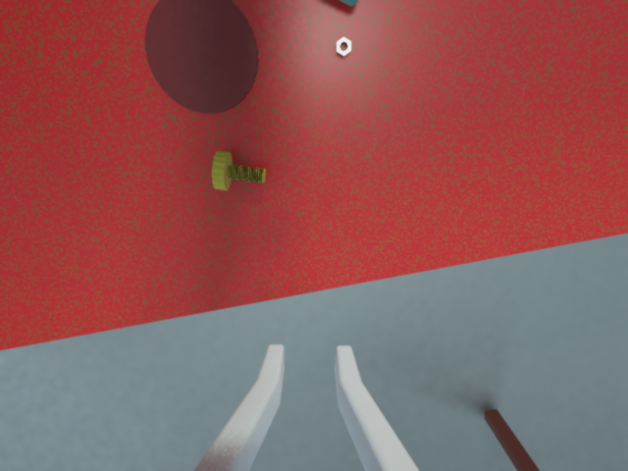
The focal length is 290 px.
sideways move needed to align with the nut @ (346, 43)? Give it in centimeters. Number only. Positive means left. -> -3.3
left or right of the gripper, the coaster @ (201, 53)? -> left
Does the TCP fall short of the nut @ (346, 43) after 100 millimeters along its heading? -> Yes
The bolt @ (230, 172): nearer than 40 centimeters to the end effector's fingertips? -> Yes
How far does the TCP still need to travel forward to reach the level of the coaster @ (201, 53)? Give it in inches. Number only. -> 7.7
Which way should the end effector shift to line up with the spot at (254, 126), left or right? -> left
